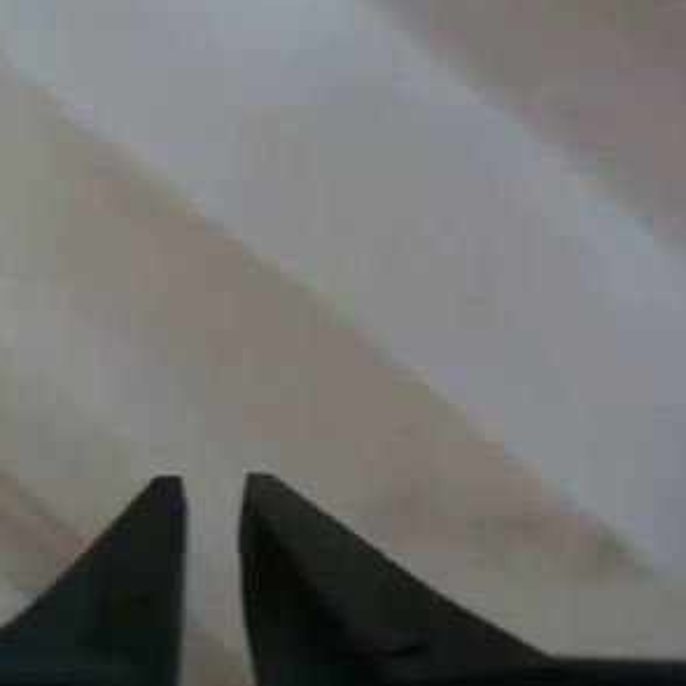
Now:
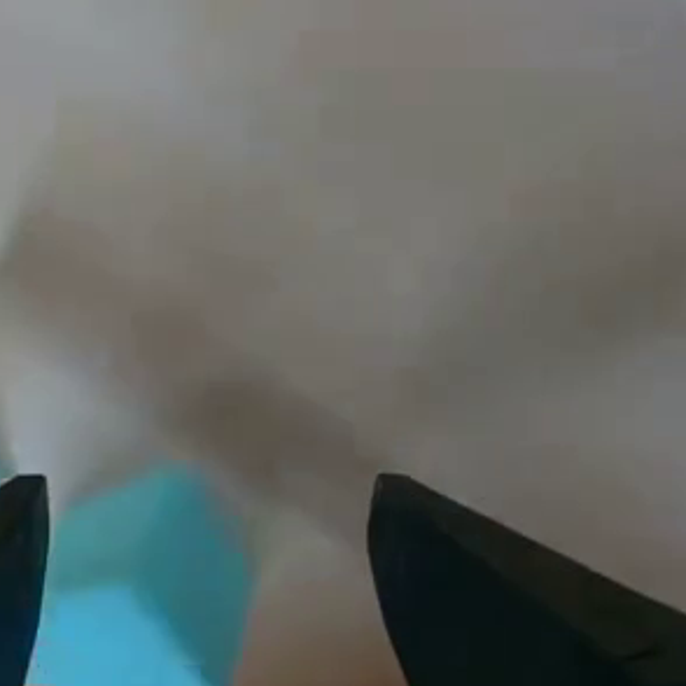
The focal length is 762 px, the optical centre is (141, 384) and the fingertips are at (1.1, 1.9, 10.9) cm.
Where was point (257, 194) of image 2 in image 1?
[127, 443]
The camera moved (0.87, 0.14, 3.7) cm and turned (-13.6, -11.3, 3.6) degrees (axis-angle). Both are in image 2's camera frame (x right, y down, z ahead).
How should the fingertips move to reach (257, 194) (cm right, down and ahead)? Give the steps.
Match in image 1: (127, 443)
Lens distortion: small
With the camera's turn undone = (127, 443) rotated by (13.6, 11.3, -3.6) degrees = (278, 256)
Parallax in y = 256 - 194 = 62 px
Pixels from centre = 256 - 384 = -128 px
Depth = (focal length × move down - pixels from centre × move ahead) / parallax = (762 × 0.14 - (-128) × 3.7) / 62 = (106.68 - (-473.6)) / 62 = 580.28 / 62 = 9.4 cm
Right of the camera = (x - centre x) × depth / focal length = (257 - 141) × 9.4 / 762 = 1.4 cm
Down from the camera = (y - centre y) × depth / focal length = (194 - 384) × 9.4 / 762 = -2.3 cm
Offset = (right, down, depth) - fingertips = (1.4, -2.3, 9.4) - (1.1, 1.9, 10.9) = (0.3, -4.2, -1.5) cm
Would the fingertips close on that exact spot? no
